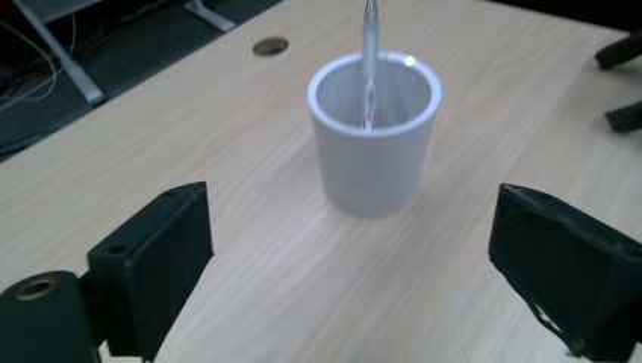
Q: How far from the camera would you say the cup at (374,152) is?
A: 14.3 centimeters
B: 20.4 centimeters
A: B
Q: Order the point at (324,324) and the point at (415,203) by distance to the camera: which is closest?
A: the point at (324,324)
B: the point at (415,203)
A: A
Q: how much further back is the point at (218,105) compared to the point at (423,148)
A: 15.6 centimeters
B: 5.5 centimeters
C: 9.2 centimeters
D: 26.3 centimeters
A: A
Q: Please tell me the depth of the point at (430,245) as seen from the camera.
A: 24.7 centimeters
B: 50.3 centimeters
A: A
